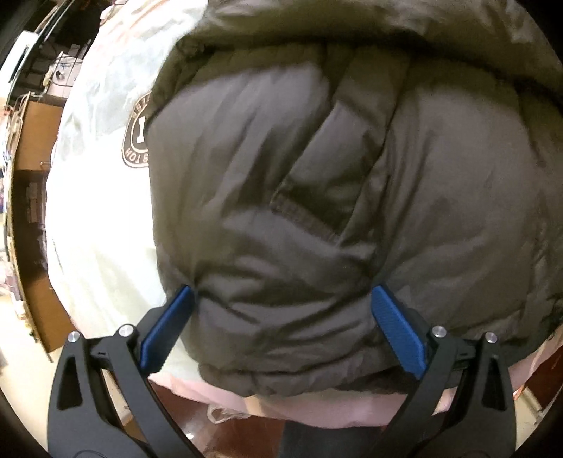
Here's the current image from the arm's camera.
Work out how far the dark brown puffer jacket at (317, 183) is from the camera's viewpoint.
1) 0.6 inches
2) 1.9 inches
3) 3.5 inches
4) 1.0 inches
Answer: 3)
From the camera, how far is the round brown badge at (137, 141)?
1) 6.5 inches
2) 3.3 inches
Answer: 1)
Would you say the surface at (227, 278) or the pink sheet at (317, 405) is farther from the camera?
1) the surface at (227, 278)
2) the pink sheet at (317, 405)
Answer: 2)
Which of the surface at (172, 245) and the surface at (243, 144) is at the front, depth-wise?
1) the surface at (172, 245)
2) the surface at (243, 144)
Answer: 2)
In this picture, how far from the camera is the surface at (218, 362)?
1) 4.1 inches
2) 7.9 inches
Answer: 1)
The surface at (237, 215) — depth?
1) 3.6 inches
2) 1.9 inches
3) 7.1 inches
4) 1.0 inches
Answer: 1)
